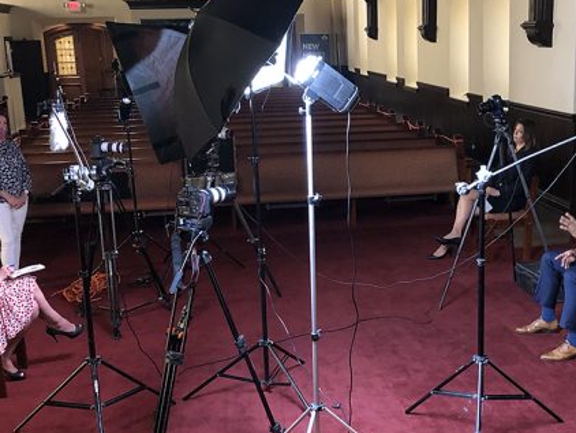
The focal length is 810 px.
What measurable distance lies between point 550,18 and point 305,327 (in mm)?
4384

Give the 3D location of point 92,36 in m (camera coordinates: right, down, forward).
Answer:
(-4.46, -4.14, 19.44)

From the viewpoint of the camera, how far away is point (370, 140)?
28.6 feet

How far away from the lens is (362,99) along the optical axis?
58.1ft

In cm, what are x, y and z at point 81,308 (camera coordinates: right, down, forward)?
(-139, 62, 569)

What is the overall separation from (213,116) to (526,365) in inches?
107

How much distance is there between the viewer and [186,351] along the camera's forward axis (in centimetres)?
489

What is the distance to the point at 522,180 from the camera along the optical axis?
18.8 ft

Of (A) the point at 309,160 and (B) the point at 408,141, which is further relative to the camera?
(B) the point at 408,141

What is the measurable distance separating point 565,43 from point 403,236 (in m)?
2.49

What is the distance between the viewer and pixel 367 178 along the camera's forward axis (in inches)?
301

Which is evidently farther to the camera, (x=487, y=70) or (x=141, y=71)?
(x=487, y=70)

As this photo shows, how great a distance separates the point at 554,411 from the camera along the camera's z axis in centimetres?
384

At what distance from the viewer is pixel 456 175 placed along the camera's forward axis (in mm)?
7745

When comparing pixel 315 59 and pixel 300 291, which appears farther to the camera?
pixel 300 291

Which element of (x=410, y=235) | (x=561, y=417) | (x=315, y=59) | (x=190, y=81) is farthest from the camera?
(x=410, y=235)

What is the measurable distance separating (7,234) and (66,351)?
4.16ft

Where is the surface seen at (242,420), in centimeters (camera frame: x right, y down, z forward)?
(-22, 99, 399)

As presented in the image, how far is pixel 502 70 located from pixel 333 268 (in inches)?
203

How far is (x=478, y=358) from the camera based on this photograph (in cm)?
350

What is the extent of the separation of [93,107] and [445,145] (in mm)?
7167

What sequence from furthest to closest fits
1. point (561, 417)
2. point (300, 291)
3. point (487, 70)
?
point (487, 70) > point (300, 291) > point (561, 417)

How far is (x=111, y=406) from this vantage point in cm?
426
